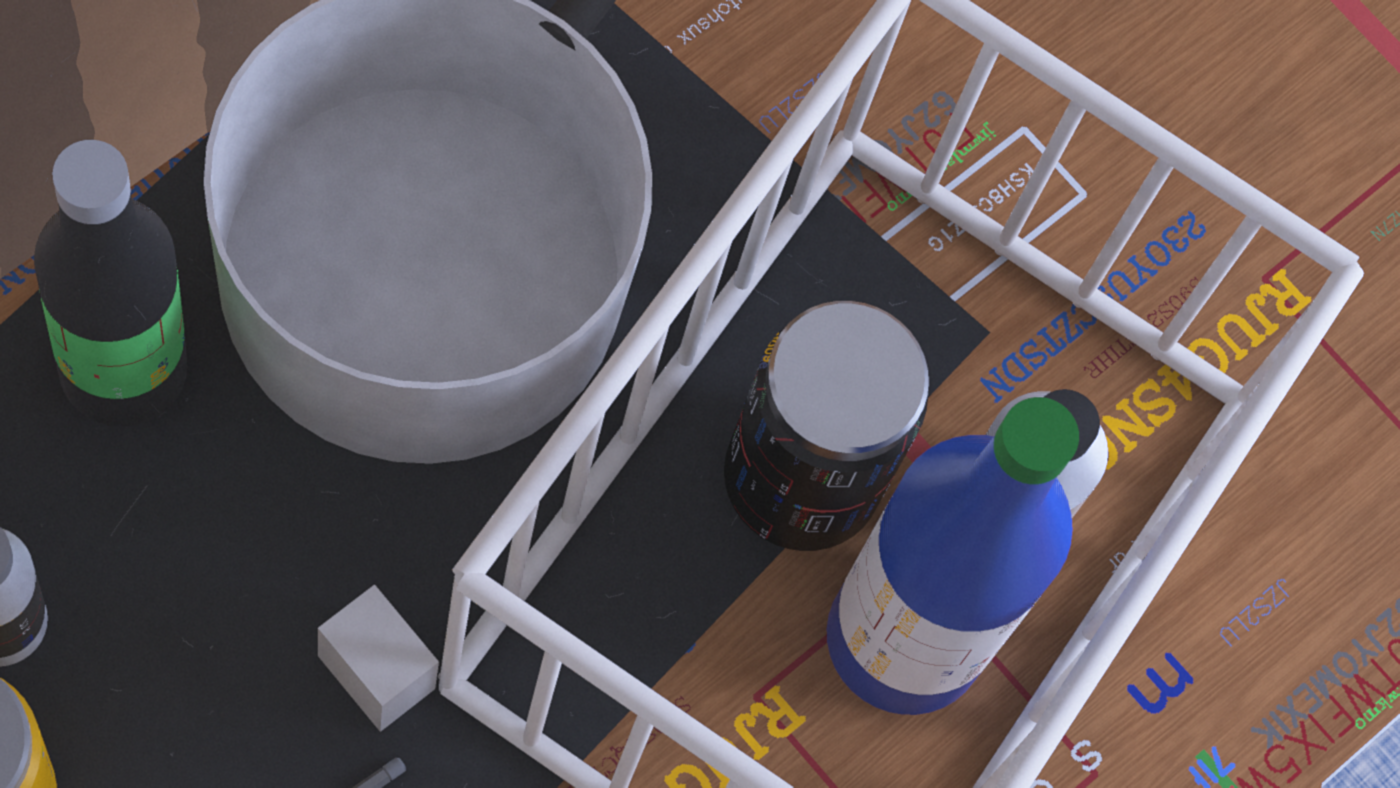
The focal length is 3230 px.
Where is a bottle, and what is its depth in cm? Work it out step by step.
Position in the image: (956, 561)
Opposite edges: (885, 508), (1040, 596)
Size in pixels = √((1040 − 885)² + (596 − 508)²) = 178 px
Actual size ≈ 7.4 cm
Depth = focal length × actual size ÷ size in pixels = 3230 × 7.4 ÷ 178 = 134.3 cm
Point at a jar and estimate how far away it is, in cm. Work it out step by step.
Position in the image: (826, 425)
Opposite edges: (750, 388), (900, 463)
Size in pixels = √((900 − 750)² + (463 − 388)²) = 168 px
Actual size ≈ 7.3 cm
Depth = focal length × actual size ÷ size in pixels = 3230 × 7.3 ÷ 168 = 140.4 cm
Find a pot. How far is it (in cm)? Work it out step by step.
Position in the image: (426, 218)
Opposite edges: (210, 232), (645, 232)
Size in pixels = 645 − 210 = 435 px
Actual size ≈ 20.2 cm
Depth = focal length × actual size ÷ size in pixels = 3230 × 20.2 ÷ 435 = 150.0 cm
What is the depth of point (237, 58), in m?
2.20
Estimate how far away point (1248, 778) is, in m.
1.51
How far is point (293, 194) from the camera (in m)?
1.55
